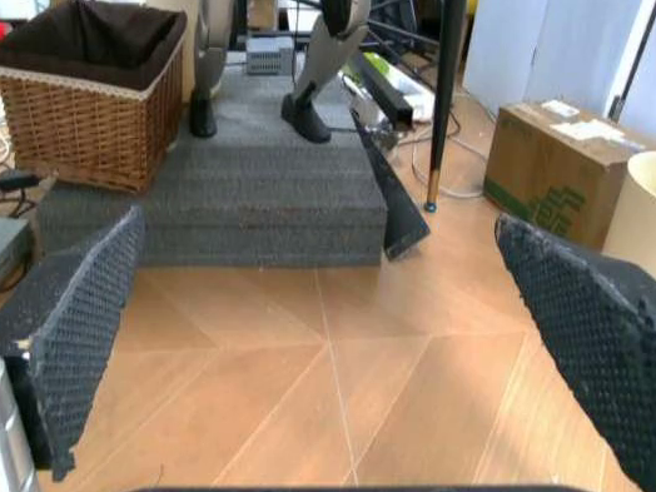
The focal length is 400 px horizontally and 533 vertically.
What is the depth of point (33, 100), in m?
0.825
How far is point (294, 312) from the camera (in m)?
0.820
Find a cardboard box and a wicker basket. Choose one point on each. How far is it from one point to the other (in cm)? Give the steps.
Cardboard box: at (558, 157), depth ≈ 92.4 cm
Wicker basket: at (76, 130), depth ≈ 85.3 cm
Gap across the image ≈ 108.0 cm
Depth gap = 92.4 − 85.3 = 7.1 cm
Straight-line distance = √(gap across the image² + depth gap²) = √(108.0² + 7.1²) = 108.2 cm
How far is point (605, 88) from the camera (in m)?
1.050
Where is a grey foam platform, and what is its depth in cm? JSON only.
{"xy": [256, 194], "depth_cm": 91.8}
